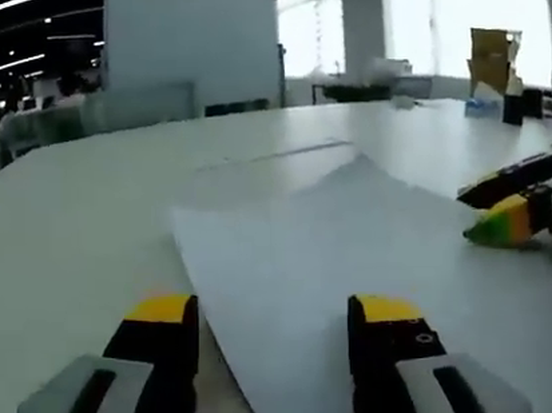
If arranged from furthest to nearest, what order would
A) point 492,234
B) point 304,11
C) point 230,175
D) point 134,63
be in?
point 304,11, point 134,63, point 230,175, point 492,234

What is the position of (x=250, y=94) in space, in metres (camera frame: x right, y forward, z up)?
(-0.127, 1.342, 0.564)

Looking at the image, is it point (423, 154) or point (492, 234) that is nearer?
point (492, 234)

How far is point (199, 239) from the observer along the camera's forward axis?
201 millimetres

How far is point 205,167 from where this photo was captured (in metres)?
0.376

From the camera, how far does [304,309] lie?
137 mm

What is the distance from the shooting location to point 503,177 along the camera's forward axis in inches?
7.28

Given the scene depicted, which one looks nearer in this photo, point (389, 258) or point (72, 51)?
point (389, 258)

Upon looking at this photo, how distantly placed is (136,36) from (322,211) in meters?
1.135

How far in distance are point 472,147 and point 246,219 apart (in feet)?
1.432

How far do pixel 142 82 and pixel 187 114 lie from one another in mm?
273

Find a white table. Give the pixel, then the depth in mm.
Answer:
[55,233], 206 mm

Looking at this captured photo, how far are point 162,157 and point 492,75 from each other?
1.552m

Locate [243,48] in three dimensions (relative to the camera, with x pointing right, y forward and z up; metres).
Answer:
(-0.155, 1.225, 0.768)

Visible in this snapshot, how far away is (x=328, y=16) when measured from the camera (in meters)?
2.928

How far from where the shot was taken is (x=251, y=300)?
0.145m

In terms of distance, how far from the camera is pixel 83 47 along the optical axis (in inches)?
79.88

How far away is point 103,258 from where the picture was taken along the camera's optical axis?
0.178m
